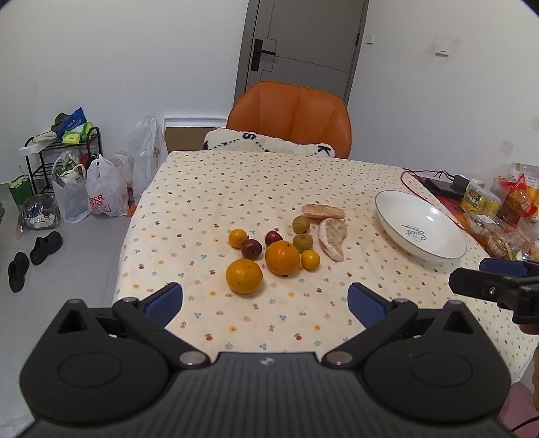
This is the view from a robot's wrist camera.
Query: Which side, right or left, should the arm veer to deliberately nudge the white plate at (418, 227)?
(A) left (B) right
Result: B
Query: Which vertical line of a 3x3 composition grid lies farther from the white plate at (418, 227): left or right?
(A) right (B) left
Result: B
